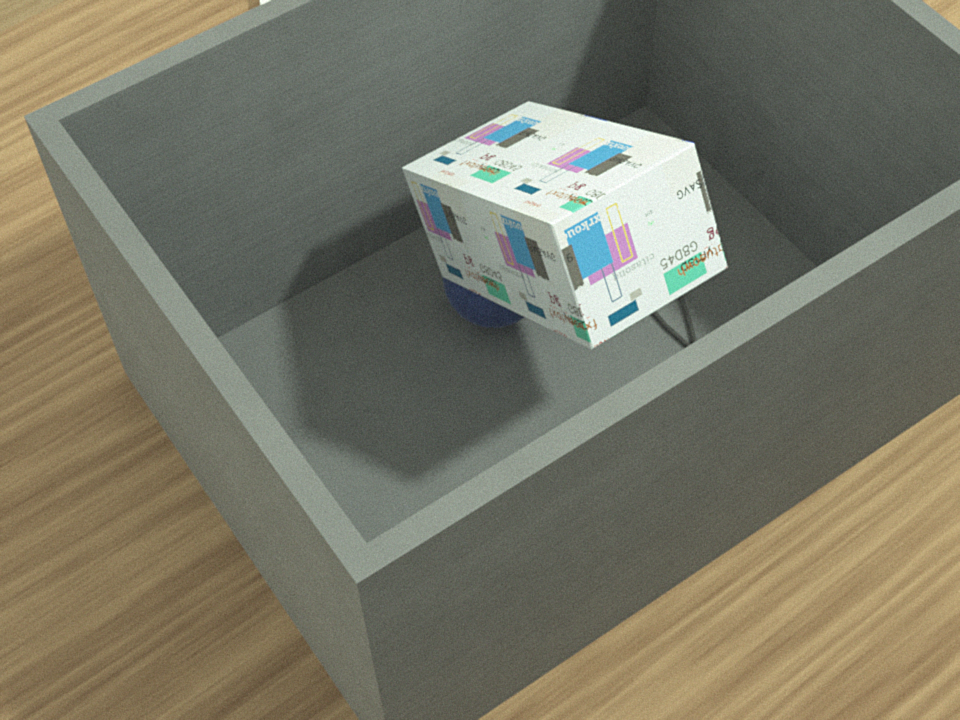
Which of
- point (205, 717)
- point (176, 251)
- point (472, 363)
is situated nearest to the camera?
point (205, 717)

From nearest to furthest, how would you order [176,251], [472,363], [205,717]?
[205,717] < [176,251] < [472,363]

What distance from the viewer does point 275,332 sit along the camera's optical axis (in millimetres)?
896

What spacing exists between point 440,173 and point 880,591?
326 mm

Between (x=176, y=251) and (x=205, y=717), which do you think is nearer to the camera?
(x=205, y=717)

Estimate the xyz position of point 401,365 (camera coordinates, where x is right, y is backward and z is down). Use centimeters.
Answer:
(-4.7, -88.1, 0.3)

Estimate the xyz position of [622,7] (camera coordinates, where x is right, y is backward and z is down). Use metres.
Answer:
(0.087, -0.904, -0.216)

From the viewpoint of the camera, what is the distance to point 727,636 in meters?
0.78

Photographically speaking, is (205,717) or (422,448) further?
(422,448)

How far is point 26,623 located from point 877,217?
20.54 inches

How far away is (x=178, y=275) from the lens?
833 millimetres

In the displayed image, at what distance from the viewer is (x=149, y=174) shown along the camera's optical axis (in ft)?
2.50

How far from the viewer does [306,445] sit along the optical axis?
0.85 meters

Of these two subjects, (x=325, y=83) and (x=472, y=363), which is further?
(x=472, y=363)

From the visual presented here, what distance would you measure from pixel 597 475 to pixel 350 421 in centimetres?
26.4

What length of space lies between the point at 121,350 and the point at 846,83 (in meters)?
0.43

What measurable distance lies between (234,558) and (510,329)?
0.21 metres

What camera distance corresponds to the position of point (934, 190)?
781 mm

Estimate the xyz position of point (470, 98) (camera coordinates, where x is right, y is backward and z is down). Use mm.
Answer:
(-6, -877, -156)

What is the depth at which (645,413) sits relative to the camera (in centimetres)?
61.1

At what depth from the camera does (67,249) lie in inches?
37.02

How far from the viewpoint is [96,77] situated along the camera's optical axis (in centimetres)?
102.7

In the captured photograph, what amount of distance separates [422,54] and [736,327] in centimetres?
29.0
